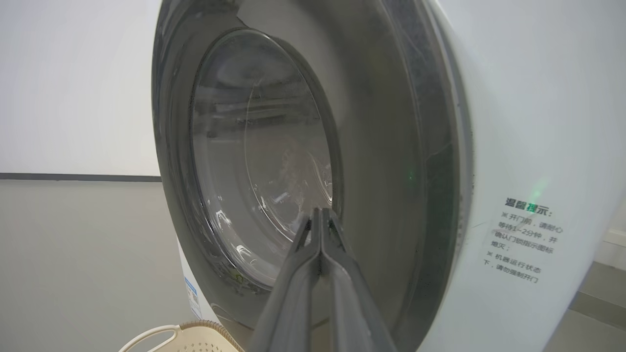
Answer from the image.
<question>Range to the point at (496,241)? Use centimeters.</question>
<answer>roughly 12.9 centimeters</answer>
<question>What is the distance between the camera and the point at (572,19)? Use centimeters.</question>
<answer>roughly 9.4 centimeters</answer>
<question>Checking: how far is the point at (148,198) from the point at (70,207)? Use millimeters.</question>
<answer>roughly 312 millimeters</answer>
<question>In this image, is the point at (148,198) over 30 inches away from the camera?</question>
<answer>yes</answer>
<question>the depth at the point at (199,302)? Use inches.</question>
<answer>roughly 17.9 inches</answer>
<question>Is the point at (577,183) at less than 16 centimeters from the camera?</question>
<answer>yes</answer>
